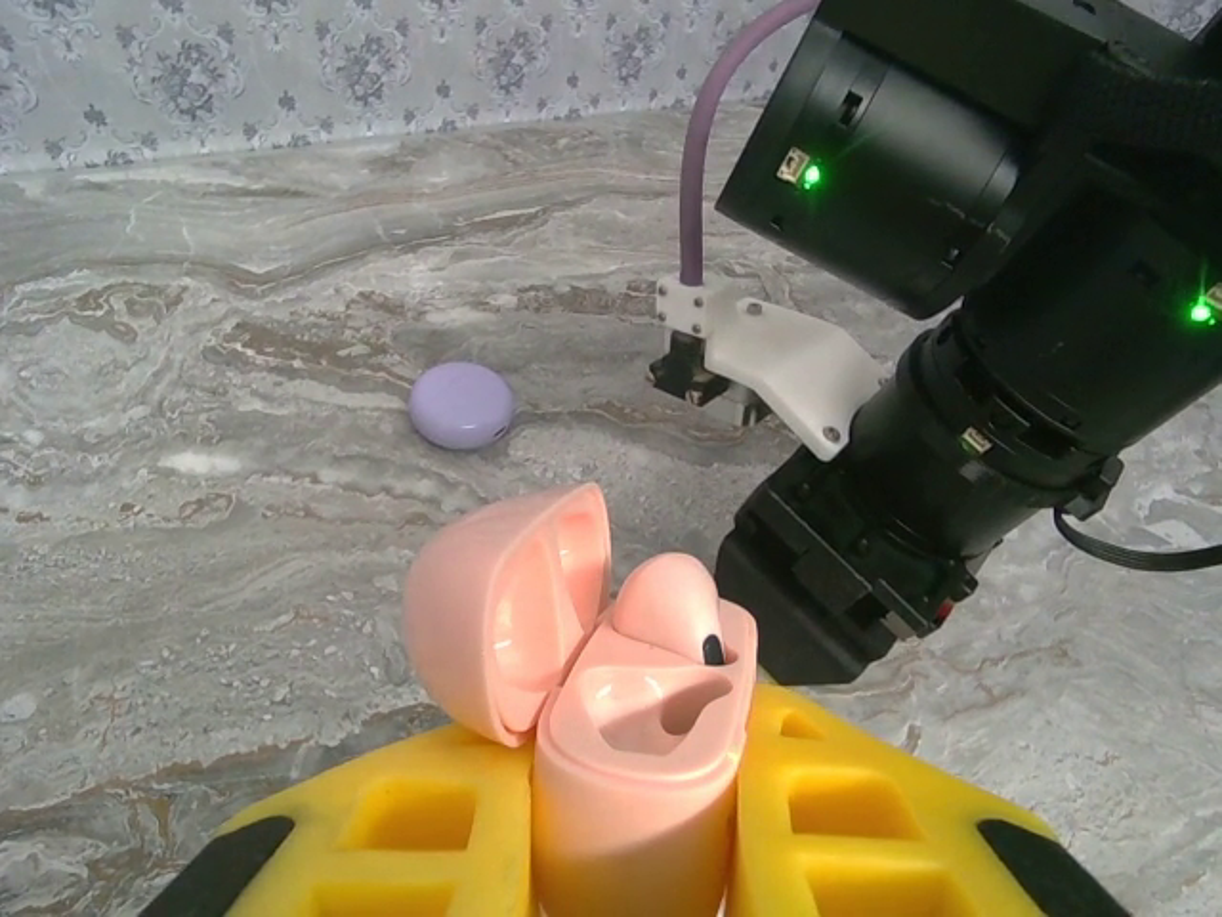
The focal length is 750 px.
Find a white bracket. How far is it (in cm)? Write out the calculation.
Position in the image: (804, 363)
Edge pixels: (696, 286), (854, 413)
Span in pixels = √((854 - 696)² + (413 - 286)²) = 203 px
Actual span ≈ 6.7 cm
Distance from the camera = focal length × actual span / span in pixels = 750 × 6.7 / 203 = 24.8 cm
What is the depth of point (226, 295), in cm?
40.2
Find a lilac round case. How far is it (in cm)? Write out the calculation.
Position in the image: (461, 405)
Edge pixels: (409, 406), (512, 406)
Span in pixels = 512 - 409 = 103 px
Actual span ≈ 4.8 cm
Distance from the camera = focal length × actual span / span in pixels = 750 × 4.8 / 103 = 35.0 cm
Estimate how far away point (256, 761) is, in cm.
25.4
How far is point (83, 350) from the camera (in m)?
0.36
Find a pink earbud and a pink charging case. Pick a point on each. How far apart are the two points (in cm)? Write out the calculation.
Pink earbud: pixel (669, 600), depth ≈ 8.9 cm
Pink charging case: pixel (516, 629), depth ≈ 7.6 cm
Offset in the image plane ≈ 1.6 cm
Depth offset = 8.9 - 7.6 = 1.3 cm
Distance = √(offset in the image plane² + depth offset²) = √(1.6² + 1.3²) = 2.1 cm
